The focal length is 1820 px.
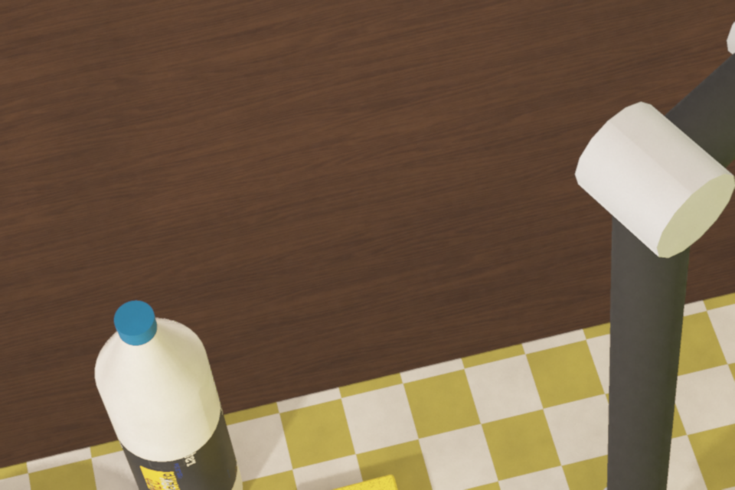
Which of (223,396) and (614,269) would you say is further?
(223,396)

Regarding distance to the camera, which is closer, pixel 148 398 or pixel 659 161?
pixel 659 161

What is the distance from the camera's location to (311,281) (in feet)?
7.961

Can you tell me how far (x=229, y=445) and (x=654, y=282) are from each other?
57.3 cm

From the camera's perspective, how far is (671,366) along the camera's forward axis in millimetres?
1169

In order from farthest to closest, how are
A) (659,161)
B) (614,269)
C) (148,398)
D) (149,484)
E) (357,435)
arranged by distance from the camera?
(357,435), (149,484), (148,398), (614,269), (659,161)

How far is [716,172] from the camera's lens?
0.970m

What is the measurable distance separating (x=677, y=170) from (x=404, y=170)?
154.9cm

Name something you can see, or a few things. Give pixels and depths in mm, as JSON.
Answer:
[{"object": "bottle", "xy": [164, 404], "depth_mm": 1391}]

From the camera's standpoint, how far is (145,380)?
1377 mm

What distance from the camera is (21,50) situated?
266.4 centimetres

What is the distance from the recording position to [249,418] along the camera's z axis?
165.1 centimetres

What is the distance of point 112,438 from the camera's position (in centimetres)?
232.2

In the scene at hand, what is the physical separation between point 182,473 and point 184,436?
0.198ft

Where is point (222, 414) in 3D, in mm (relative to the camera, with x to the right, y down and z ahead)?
(-119, 139, 1496)

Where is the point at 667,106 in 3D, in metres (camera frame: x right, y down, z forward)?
(0.419, -0.193, 2.541)

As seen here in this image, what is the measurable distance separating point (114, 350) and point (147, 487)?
0.611 ft

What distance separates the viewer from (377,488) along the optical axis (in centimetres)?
157.1
